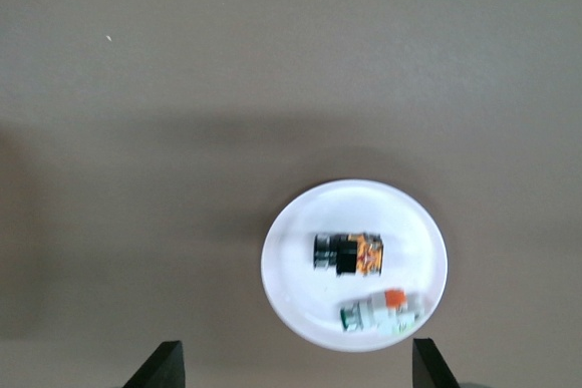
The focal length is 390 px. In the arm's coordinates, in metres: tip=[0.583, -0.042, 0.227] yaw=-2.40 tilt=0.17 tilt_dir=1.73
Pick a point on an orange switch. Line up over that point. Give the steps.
Orange switch: at (348, 254)
Spot straight below the gripper: (331, 206)
Error right in the picture ~ 0.018 m
Error up in the picture ~ -0.040 m
Picture right, in the arm's axes = (cos(yaw), sin(yaw)) = (cos(-2.40), sin(-2.40)) = (-0.737, -0.675)
Picture up, in the arm's axes = (-sin(yaw), cos(yaw)) = (0.675, -0.737)
Move = error right * picture right + error up * picture up = 0.018 * (-0.737, -0.675) + (-0.040) * (0.675, -0.737) = (-0.040, 0.017) m
Goal = tip + move = (0.583, -0.042) + (-0.040, 0.017) = (0.543, -0.025) m
Distance to move = sqrt((-0.040)**2 + 0.017**2) = 0.043 m
Lined up before moving (within 0.02 m)? 0.043 >= 0.02, so no
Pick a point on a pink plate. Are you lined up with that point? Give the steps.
Pink plate: at (301, 304)
Spot straight below the gripper: (331, 206)
Error right in the picture ~ -0.033 m
Error up in the picture ~ -0.108 m
Picture right, in the arm's axes = (cos(yaw), sin(yaw)) = (cos(-2.40), sin(-2.40)) = (-0.737, -0.675)
Picture up, in the arm's axes = (-sin(yaw), cos(yaw)) = (0.675, -0.737)
Move = error right * picture right + error up * picture up = -0.033 * (-0.737, -0.675) + (-0.108) * (0.675, -0.737) = (-0.049, 0.102) m
Goal = tip + move = (0.583, -0.042) + (-0.049, 0.102) = (0.534, 0.060) m
Distance to move = sqrt((-0.049)**2 + 0.102**2) = 0.113 m
Lined up (within 0.02 m)? 0.113 >= 0.02, so no
